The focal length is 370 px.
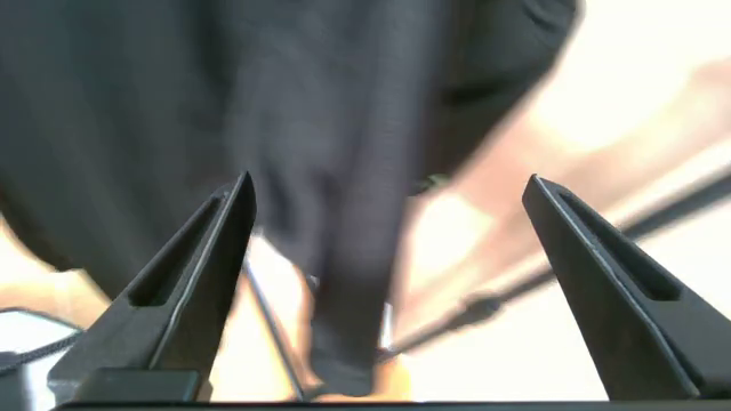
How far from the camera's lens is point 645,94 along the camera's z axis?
16.76 inches

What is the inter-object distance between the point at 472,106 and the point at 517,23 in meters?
0.112

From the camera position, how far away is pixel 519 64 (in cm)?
43.7

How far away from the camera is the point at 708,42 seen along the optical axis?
0.378m

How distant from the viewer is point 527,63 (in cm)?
43.4

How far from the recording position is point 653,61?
41.6cm

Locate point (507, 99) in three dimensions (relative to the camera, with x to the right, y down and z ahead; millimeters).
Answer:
(184, -130, 468)

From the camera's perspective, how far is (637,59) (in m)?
0.424

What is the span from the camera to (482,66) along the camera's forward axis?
0.450 metres

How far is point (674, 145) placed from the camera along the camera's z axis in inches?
16.82

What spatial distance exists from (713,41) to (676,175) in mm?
144

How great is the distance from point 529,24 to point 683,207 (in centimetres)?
27.1

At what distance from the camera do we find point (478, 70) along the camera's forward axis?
45.4 cm

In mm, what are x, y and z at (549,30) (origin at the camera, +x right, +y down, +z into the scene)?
(208, -190, 407)

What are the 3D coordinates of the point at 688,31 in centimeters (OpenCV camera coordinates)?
(34.6, -18.1, 38.9)
